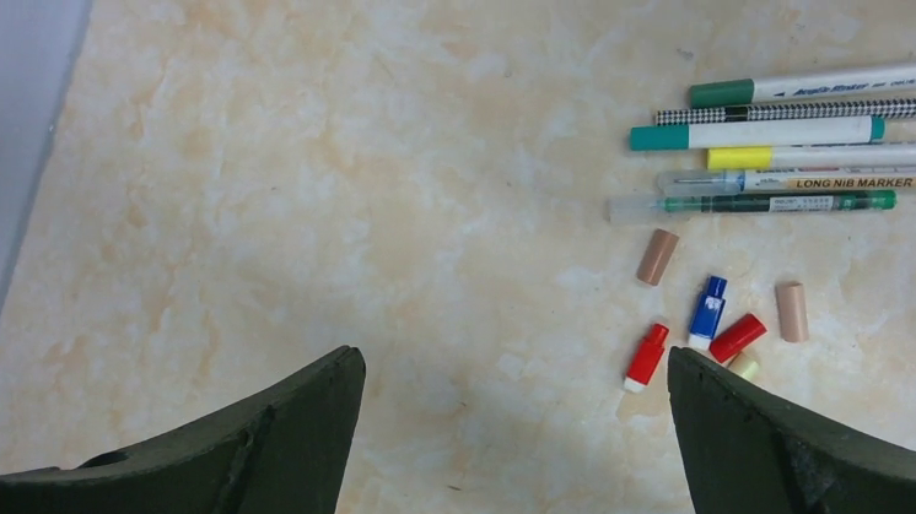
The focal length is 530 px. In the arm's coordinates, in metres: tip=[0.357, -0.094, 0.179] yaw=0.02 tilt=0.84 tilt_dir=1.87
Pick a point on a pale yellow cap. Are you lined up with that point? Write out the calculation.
Pale yellow cap: pixel (727, 158)
Spot straight below the gripper: (596, 308)
Error right in the picture ≈ 0.068 m
Error up in the picture ≈ 0.082 m
Picture right, in the arm's axes = (cos(yaw), sin(yaw)) = (cos(0.02), sin(0.02)) = (1.000, 0.020)
Picture up, in the arm's axes = (-sin(yaw), cos(yaw)) = (-0.020, 1.000)
Move = error right · picture right + error up · picture up = 0.068 · (1.000, 0.020) + 0.082 · (-0.020, 1.000) = (0.066, 0.083) m
Target = tip + move = (0.357, -0.094) + (0.066, 0.083) = (0.423, -0.011) m
Length of the move = √(0.066² + 0.083²) = 0.106 m
Lined up (within 0.02 m)? 0.106 ≥ 0.02, so no
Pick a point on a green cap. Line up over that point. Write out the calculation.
Green cap: pixel (723, 92)
Spot straight below the gripper: (596, 308)
Error right in the picture ≈ 0.065 m
Error up in the picture ≈ 0.116 m
Picture right, in the arm's axes = (cos(yaw), sin(yaw)) = (cos(0.02), sin(0.02)) = (1.000, 0.020)
Picture up, in the arm's axes = (-sin(yaw), cos(yaw)) = (-0.020, 1.000)
Move = error right · picture right + error up · picture up = 0.065 · (1.000, 0.020) + 0.116 · (-0.020, 1.000) = (0.063, 0.117) m
Target = tip + move = (0.357, -0.094) + (0.063, 0.117) = (0.420, 0.023) m
Length of the move = √(0.063² + 0.117²) = 0.133 m
Lined up already (within 0.02 m)? 0.133 ≥ 0.02, so no
